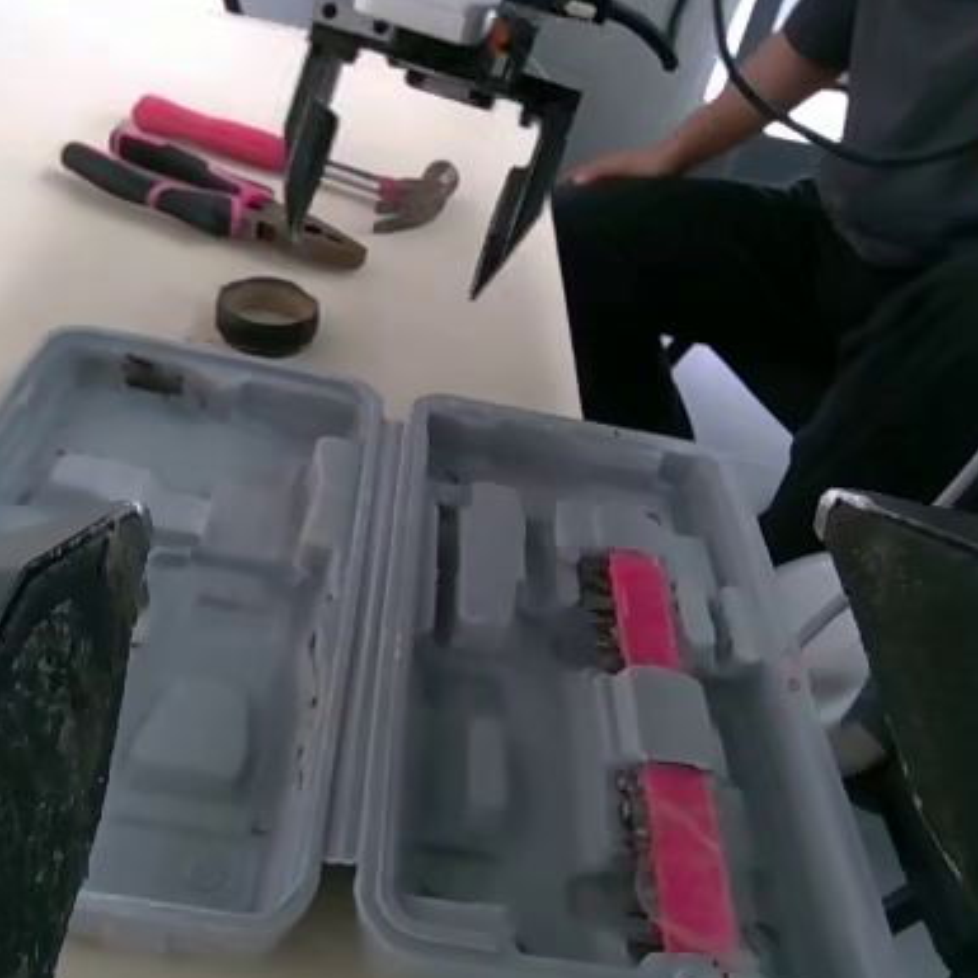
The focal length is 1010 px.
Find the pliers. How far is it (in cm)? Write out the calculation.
Location: (158, 176)
Edges: (73, 143), (363, 259)
Size in pixels = sqrt((363 - 73)^2 + (259 - 143)^2) = 312 px
Real size ≈ 14.3 cm
Distance from the camera = focal length * real size / size in pixels = 1010 * 14.3 / 312 = 46.3 cm
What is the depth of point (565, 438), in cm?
34.2
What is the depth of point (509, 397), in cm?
38.5
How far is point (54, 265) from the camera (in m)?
0.401
